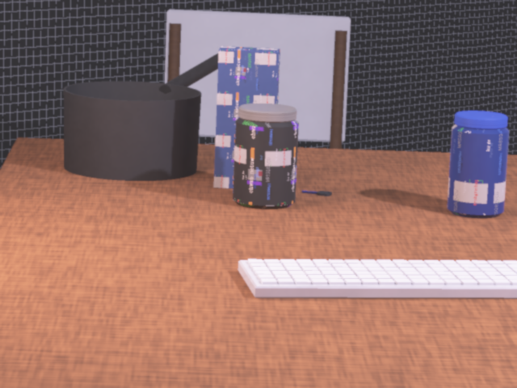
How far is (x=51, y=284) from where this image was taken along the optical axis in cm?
229.7

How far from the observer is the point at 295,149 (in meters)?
2.766

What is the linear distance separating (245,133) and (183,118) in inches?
8.50

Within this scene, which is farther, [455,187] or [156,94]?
[156,94]

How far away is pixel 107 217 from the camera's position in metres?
2.665

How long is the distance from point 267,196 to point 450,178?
248mm

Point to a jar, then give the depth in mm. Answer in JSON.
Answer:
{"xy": [265, 156], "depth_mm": 2742}

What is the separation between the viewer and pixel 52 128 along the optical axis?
20.543 ft

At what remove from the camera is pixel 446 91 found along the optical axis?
7508 millimetres

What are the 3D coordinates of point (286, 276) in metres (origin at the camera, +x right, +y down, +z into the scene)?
(0.031, 0.092, 2.308)

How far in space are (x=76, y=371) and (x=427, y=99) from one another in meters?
5.566

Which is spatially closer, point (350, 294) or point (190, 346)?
point (190, 346)

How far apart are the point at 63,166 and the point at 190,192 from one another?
0.249m

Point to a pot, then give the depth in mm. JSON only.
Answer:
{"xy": [134, 128], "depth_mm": 2907}

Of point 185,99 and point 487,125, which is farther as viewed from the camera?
point 185,99

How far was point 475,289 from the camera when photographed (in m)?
2.306

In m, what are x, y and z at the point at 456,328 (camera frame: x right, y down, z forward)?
(0.209, 0.142, 2.176)

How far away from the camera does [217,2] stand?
6649 millimetres

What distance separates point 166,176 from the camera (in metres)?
2.940
